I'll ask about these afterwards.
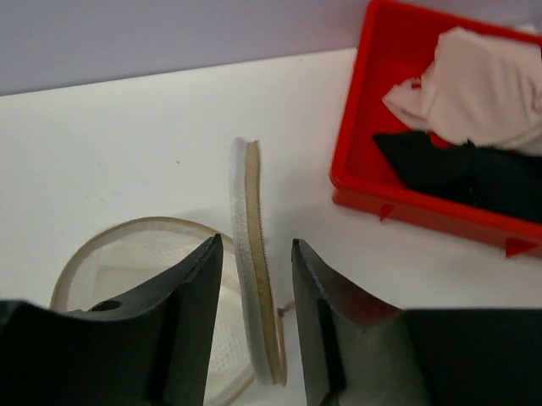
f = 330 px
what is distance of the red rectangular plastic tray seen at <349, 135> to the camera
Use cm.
Roughly 34.2 cm.
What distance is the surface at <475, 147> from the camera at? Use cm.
Close to 39.3 cm.
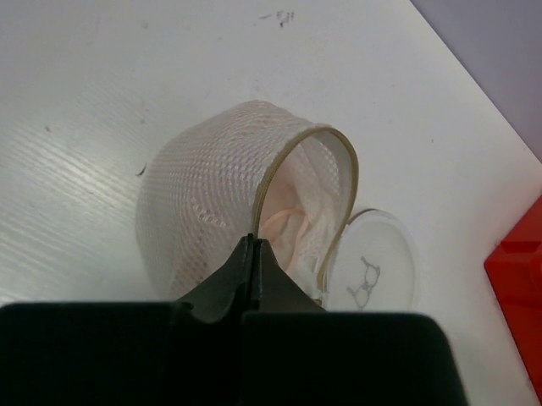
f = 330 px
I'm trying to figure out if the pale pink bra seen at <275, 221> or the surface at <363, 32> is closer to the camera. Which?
The pale pink bra seen at <275, 221>, by the look of it.
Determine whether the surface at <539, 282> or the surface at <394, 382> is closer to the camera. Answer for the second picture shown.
The surface at <394, 382> is in front.
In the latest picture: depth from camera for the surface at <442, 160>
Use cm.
Looks like 43.9 cm.
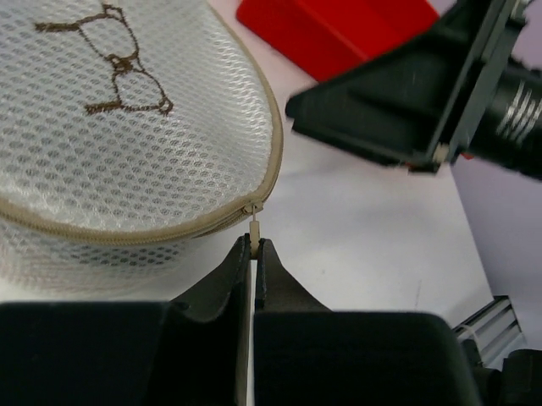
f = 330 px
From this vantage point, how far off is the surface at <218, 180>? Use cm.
I'd estimate 15.4 cm.
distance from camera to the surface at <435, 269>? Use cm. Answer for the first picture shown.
Around 36.9 cm.
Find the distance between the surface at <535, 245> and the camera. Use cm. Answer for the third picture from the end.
I'd say 32.9 cm.
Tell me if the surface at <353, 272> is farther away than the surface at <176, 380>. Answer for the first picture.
yes
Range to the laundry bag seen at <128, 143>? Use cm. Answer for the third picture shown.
It's 14.2 cm away.
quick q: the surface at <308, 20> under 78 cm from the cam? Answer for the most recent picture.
yes
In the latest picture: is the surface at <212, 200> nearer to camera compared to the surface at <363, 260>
yes
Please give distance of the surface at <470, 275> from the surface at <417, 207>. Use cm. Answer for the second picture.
13.5 cm
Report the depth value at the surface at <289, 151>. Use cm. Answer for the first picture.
Somewhere near 42.1 cm.
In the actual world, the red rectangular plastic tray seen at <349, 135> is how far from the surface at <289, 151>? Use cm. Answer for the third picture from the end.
Best guess: 9.7 cm.
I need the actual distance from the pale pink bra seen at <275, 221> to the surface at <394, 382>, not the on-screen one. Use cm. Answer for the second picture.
I'd say 23.1 cm.
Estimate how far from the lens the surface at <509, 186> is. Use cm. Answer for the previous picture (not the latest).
Roughly 51.1 cm from the viewpoint.
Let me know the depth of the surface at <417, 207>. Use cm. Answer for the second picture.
The surface at <417, 207> sits about 40.8 cm away.
